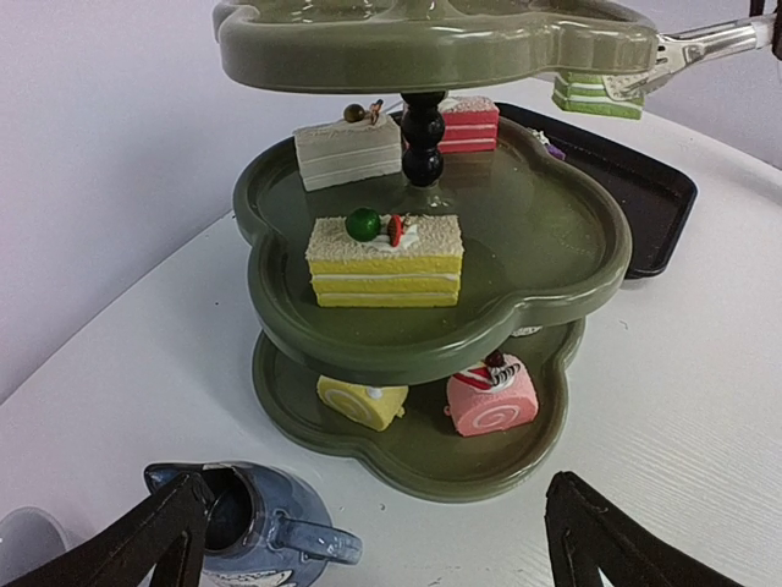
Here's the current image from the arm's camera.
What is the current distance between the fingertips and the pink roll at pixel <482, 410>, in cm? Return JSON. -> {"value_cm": 17.4}
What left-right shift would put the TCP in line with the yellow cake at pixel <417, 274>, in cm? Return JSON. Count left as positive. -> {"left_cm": -1.6}
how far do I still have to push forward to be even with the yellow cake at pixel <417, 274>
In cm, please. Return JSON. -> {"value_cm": 10.0}
